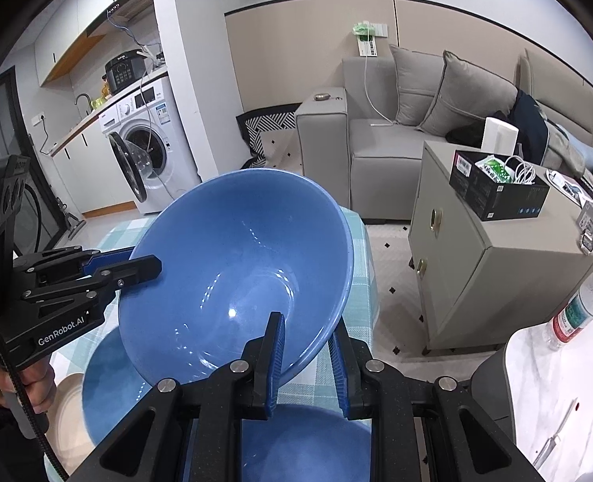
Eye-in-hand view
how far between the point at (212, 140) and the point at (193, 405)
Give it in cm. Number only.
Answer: 134.3
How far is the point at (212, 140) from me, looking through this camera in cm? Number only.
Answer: 118.1
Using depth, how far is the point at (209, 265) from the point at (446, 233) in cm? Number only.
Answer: 47.4
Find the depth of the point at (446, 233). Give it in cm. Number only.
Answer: 45.2
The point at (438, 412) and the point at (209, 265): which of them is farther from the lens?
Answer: point at (209, 265)
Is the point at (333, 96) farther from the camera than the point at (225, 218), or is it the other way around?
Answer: point at (333, 96)
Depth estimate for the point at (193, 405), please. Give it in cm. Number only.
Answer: 6.0
